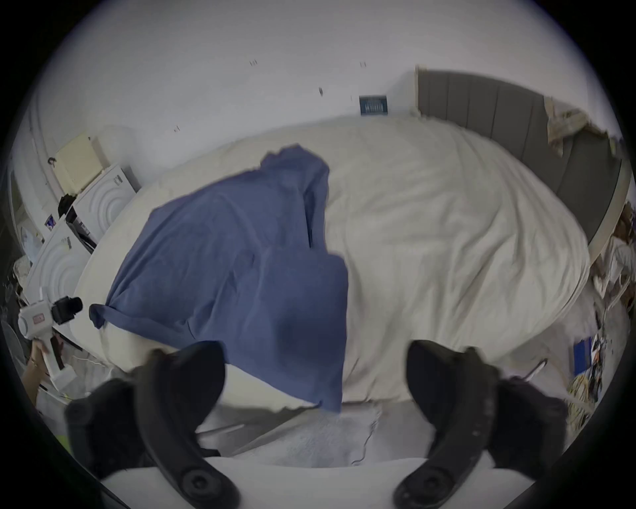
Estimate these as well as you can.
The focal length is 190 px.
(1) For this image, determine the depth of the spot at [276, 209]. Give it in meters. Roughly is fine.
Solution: It's 0.34m away.
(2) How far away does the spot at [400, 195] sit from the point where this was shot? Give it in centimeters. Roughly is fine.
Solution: Roughly 33cm.
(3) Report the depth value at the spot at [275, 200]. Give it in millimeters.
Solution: Roughly 354mm from the viewpoint.
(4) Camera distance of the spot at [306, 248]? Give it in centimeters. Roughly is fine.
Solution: Looks like 27cm.
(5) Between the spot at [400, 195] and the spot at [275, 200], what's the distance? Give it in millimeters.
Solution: About 244mm, straight-line.
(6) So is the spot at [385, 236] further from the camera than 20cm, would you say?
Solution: yes
